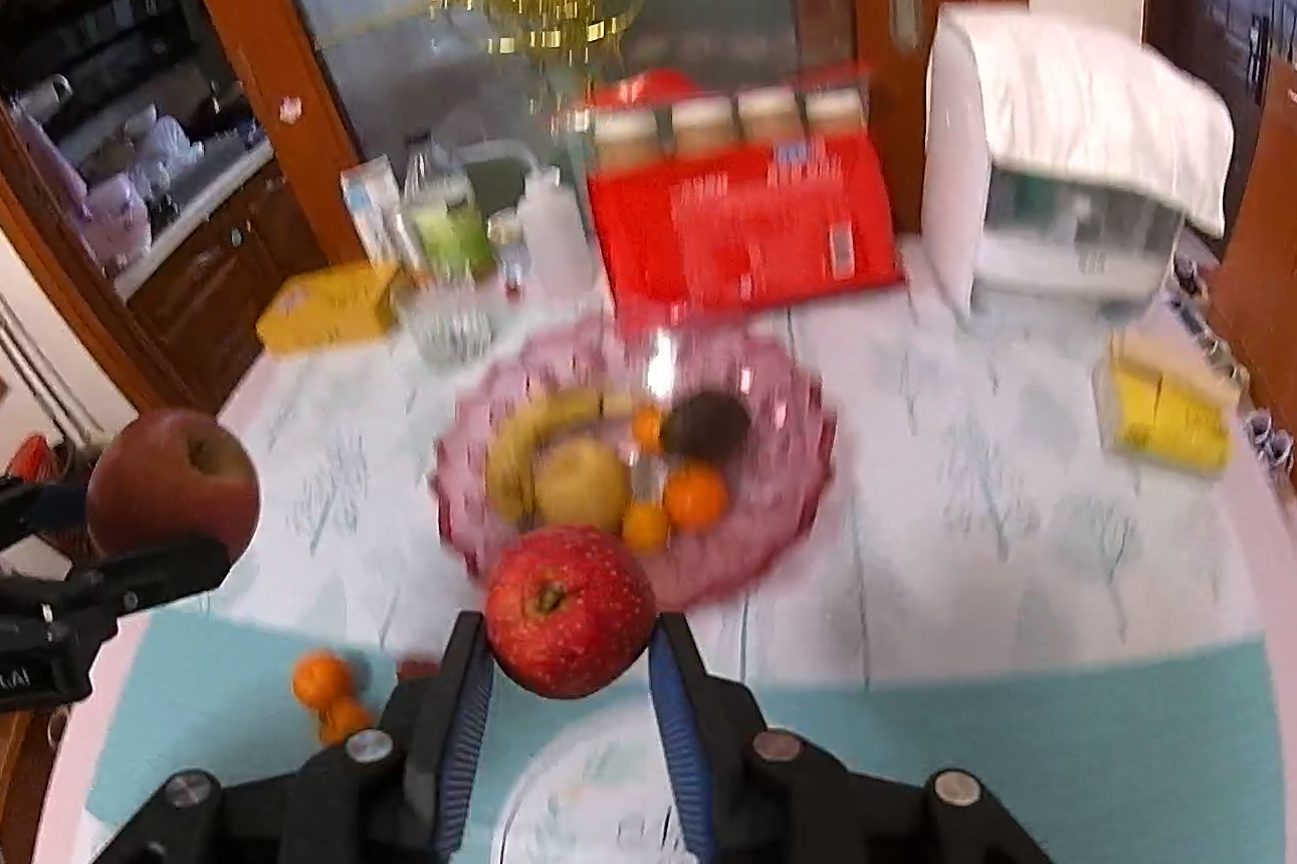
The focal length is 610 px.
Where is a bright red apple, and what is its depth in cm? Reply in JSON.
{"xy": [571, 612], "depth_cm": 9.9}
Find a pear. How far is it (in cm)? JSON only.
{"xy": [584, 486], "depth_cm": 40.0}
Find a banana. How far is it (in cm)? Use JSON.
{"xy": [533, 431], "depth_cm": 44.6}
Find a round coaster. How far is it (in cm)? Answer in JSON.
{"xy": [634, 863], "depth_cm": 29.7}
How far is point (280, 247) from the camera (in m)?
1.632
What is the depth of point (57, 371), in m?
1.147
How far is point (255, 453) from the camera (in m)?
0.598
